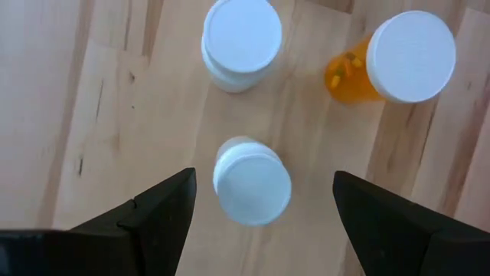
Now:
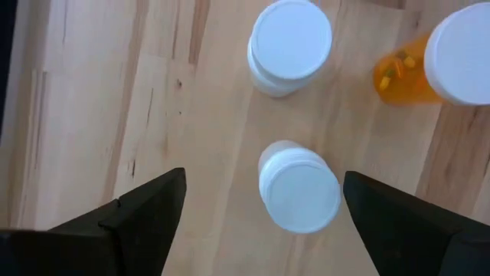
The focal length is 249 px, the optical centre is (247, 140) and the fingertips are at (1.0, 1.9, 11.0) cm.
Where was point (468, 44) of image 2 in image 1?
[402, 48]
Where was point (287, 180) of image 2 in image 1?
[240, 173]
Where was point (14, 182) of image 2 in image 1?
out of view
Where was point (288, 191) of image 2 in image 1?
[241, 184]
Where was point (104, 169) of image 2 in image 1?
[46, 167]
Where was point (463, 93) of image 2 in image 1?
[400, 92]
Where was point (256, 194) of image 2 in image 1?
[211, 189]
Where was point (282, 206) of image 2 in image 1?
[236, 199]
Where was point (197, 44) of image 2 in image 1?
[151, 35]
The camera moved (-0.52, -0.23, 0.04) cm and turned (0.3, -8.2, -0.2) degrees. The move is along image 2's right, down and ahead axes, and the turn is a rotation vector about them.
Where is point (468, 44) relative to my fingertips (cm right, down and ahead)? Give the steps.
Same point in image 1: (402, 48)
Lens distortion: small, but the parallax is too slight for a reliable depth
Depth by eye ≈ 10.9 cm
Right of the camera ≈ 9.8 cm
Down from the camera ≈ -4.3 cm
From the fingertips = (right, down, depth) - fingertips = (9.8, -4.3, 10.9) - (1.0, 1.9, 11.0) = (8.8, -6.2, -0.1) cm
Between the fingers? no
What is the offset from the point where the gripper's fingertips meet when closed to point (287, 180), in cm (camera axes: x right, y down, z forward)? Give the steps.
Same point in image 1: (240, 173)
Lens distortion: small
Without the rotation = (240, 173) rotated by (-0.3, 8.2, 0.2) degrees = (276, 175)
Shift in x = 276 - 287 = -11 px
Pixels from centre = 276 - 247 = 29 px
Depth = (focal length · move right - pixels from centre · move ahead) / shift = (249 · (-0.52) - 29 · 0.04) / (-11) = (-129.48 - 1.16) / (-11) = -130.64 / (-11) = 11.9 cm
Right of the camera = (x - centre x) · depth / focal length = (287 - 247) · 11.9 / 249 = 1.9 cm
Down from the camera = (y - centre y) · depth / focal length = (180 - 140) · 11.9 / 249 = 1.9 cm
From the fingertips = (right, down, depth) - fingertips = (1.9, 1.9, 11.9) - (1.0, 1.9, 11.0) = (0.9, 0.0, 0.9) cm
Between the fingers? maybe
